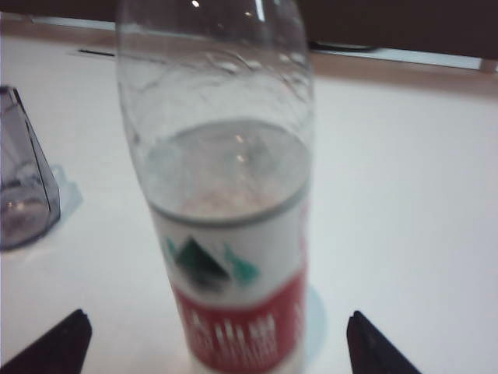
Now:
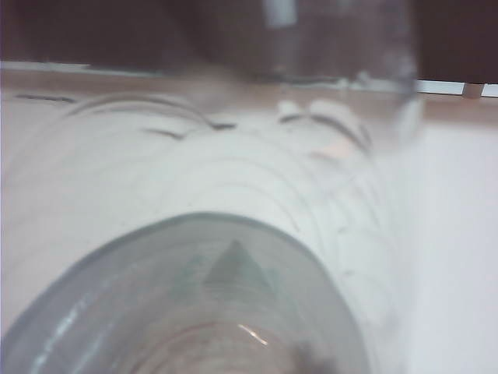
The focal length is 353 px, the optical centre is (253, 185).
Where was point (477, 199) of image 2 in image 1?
[465, 157]
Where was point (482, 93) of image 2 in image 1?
[496, 69]
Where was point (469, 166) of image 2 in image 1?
[467, 131]
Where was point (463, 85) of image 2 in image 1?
[479, 60]
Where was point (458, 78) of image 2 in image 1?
[476, 54]
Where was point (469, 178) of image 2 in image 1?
[463, 141]
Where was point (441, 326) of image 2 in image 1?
[409, 237]
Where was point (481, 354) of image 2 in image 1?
[434, 255]
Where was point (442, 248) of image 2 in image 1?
[424, 189]
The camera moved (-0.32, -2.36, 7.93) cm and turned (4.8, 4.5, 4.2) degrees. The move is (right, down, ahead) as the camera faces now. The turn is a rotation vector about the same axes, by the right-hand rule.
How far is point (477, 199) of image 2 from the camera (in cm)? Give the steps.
Match in image 1: (465, 157)
Lens distortion: small
Without the rotation = (465, 157) rotated by (-4.8, -4.5, -4.2) degrees = (427, 173)
Parallax in x = 427 - 477 = -50 px
Pixels from centre = 427 - 253 = 174 px
Depth = (focal length * move right - pixels from centre * move ahead) / parallax = (353 * (-0.32) - 174 * 7.93) / (-50) = (-112.96 - 1379.82) / (-50) = -1492.78 / (-50) = 29.9 cm
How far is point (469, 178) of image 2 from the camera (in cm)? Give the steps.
Match in image 1: (463, 141)
Lens distortion: small
Without the rotation = (463, 141) rotated by (-4.8, -4.5, -4.2) degrees = (423, 158)
Parallax in x = 423 - 469 = -46 px
Pixels from centre = 423 - 253 = 170 px
Depth = (focal length * move right - pixels from centre * move ahead) / parallax = (353 * (-0.32) - 170 * 7.93) / (-46) = (-112.96 - 1348.1) / (-46) = -1461.06 / (-46) = 31.8 cm
